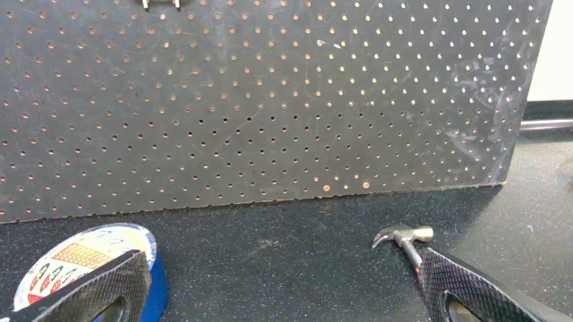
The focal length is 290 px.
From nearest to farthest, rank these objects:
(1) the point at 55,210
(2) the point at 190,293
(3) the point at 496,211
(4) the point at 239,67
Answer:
(2) the point at 190,293, (4) the point at 239,67, (1) the point at 55,210, (3) the point at 496,211

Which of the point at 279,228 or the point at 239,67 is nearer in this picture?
the point at 239,67

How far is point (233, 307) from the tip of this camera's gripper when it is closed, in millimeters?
173

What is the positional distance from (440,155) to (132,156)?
0.367 m

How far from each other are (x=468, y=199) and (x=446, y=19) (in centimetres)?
22.0

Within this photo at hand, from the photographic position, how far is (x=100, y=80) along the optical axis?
284mm

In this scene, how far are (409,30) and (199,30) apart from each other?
0.219 m

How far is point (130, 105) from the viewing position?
296 millimetres

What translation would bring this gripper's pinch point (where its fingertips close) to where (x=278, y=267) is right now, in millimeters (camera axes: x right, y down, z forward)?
(-6, 68, 177)

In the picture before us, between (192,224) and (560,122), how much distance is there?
72.7cm

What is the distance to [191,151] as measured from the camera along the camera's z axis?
32.2 cm

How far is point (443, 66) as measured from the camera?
1.093 feet

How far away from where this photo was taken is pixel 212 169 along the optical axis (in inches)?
13.08

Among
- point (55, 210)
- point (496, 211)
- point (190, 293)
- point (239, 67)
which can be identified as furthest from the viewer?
point (496, 211)

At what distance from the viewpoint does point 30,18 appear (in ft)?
0.850

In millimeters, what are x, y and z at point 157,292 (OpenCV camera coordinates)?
(-98, 99, 225)

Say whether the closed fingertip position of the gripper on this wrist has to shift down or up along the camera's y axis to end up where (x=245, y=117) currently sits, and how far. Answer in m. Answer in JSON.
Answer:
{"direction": "up", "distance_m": 0.080}

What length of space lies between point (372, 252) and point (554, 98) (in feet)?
1.869

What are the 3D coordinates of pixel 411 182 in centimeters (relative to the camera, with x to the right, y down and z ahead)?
(16.4, 2.5, 37.9)

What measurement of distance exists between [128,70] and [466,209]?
40.8 cm

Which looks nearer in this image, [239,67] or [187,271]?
[187,271]

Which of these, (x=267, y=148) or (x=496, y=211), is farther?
(x=496, y=211)

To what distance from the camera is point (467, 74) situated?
342 millimetres

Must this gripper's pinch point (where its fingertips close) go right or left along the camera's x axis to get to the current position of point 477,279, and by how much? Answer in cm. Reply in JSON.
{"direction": "right", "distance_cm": 4.8}

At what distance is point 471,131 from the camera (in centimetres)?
36.8

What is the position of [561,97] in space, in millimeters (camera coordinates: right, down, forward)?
(548, -132, 577)

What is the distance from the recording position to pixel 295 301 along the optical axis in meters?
0.247
